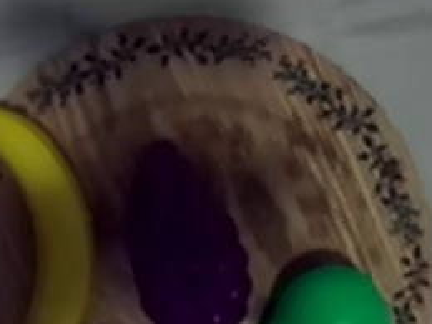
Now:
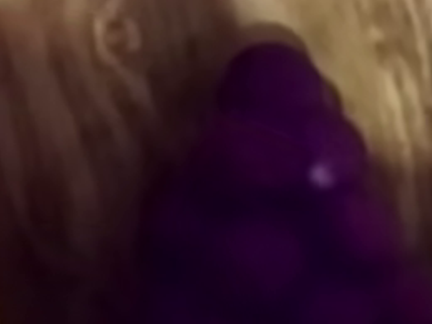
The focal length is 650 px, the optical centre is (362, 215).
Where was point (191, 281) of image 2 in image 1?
[157, 206]
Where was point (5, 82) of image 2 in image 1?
[86, 165]
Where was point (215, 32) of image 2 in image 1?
[152, 140]
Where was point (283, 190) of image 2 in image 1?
[179, 174]
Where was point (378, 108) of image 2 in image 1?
[212, 156]
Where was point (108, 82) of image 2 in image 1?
[121, 161]
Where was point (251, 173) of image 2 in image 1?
[169, 172]
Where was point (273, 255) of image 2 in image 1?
[179, 191]
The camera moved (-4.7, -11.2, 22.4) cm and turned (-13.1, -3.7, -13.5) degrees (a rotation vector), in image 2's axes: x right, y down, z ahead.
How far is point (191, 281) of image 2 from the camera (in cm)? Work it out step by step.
Match in image 1: (157, 206)
Lens distortion: too large to triangulate
Depth: about 9.9 cm
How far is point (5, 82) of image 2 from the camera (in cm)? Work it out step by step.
Match in image 1: (86, 165)
Lens distortion: too large to triangulate
Depth: about 10.5 cm
